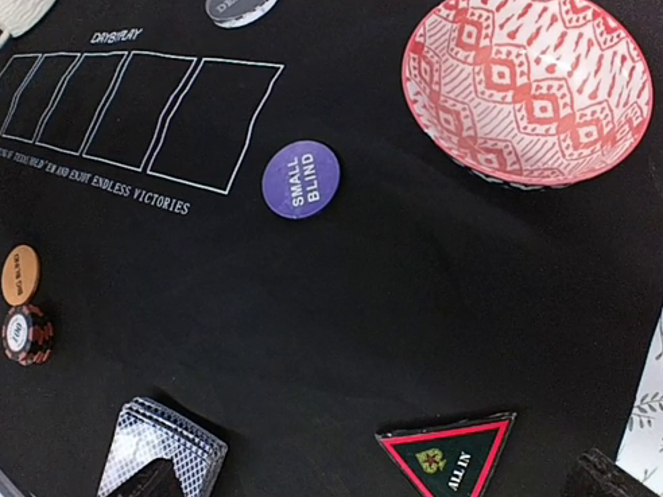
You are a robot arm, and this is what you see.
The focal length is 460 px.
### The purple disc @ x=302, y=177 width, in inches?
2 in.

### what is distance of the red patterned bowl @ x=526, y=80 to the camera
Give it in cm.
23 cm.

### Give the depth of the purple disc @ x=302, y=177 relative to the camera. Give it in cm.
25 cm.

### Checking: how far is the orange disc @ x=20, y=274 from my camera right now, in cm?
29 cm.

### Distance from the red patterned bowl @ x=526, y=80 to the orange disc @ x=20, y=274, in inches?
15 in.

